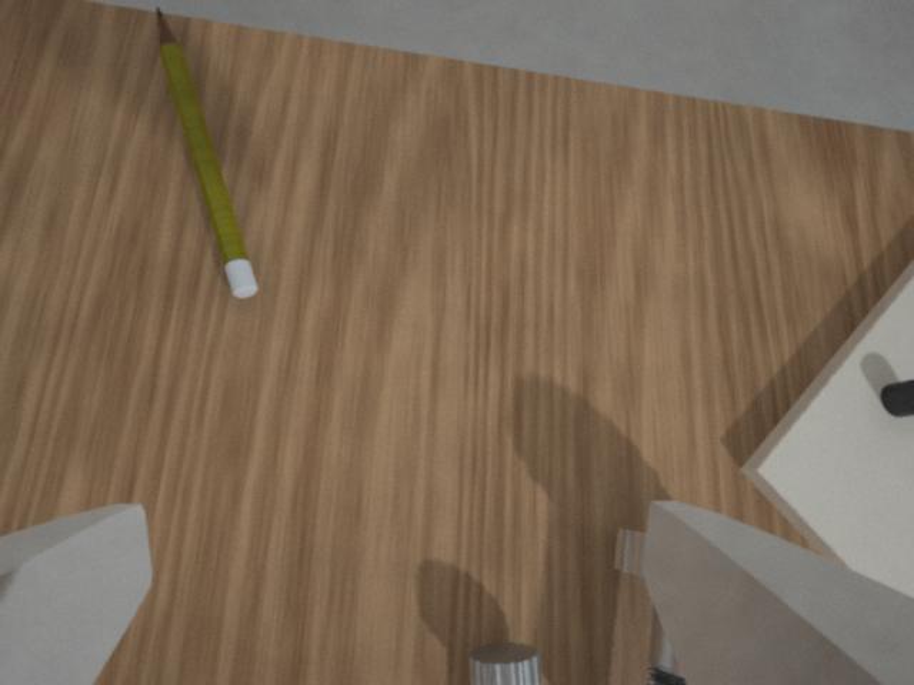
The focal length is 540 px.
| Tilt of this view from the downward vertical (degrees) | 17 degrees |
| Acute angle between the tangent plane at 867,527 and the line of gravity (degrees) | 90 degrees |
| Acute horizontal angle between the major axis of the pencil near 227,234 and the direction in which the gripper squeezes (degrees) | 70 degrees |
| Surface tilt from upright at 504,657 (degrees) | 1 degree |
